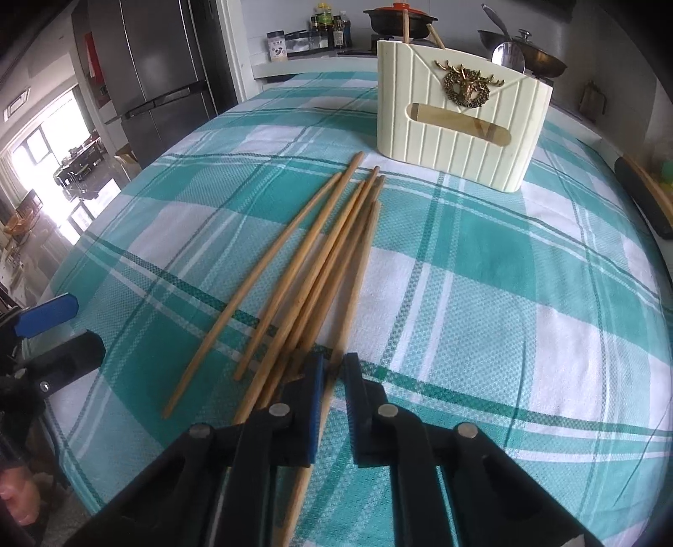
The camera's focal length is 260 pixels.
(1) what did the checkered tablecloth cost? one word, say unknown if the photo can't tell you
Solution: Unknown
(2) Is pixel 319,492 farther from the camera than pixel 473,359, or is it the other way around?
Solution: Pixel 473,359
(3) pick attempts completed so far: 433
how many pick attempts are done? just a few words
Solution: 433 pick attempts
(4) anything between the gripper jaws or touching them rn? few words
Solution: a wooden chopstick, maybe not gripped
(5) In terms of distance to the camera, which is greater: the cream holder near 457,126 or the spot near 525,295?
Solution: The cream holder
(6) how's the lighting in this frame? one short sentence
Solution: The window on the left is blown out, while the tabletop is evenly lit.
